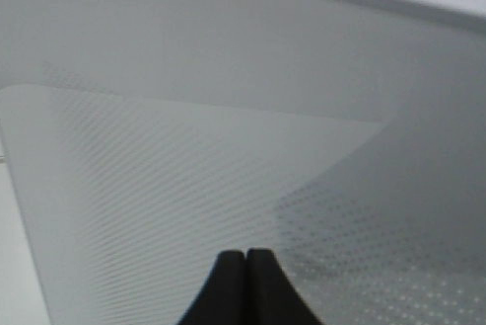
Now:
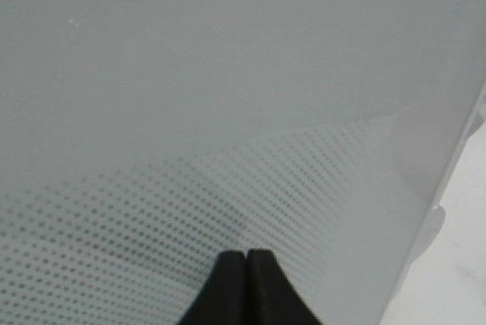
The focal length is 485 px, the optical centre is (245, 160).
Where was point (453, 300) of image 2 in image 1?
out of view
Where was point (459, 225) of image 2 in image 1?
out of view
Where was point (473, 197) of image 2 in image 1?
out of view
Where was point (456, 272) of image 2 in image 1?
out of view
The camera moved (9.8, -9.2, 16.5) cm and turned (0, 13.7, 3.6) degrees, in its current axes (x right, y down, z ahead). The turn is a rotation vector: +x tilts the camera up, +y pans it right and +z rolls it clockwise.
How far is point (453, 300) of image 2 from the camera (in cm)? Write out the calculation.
In image 1: out of view, so can't triangulate
Depth by eye ≈ 36.1 cm
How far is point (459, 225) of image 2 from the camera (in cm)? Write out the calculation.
In image 1: out of view, so can't triangulate
Depth by eye ≈ 43.3 cm
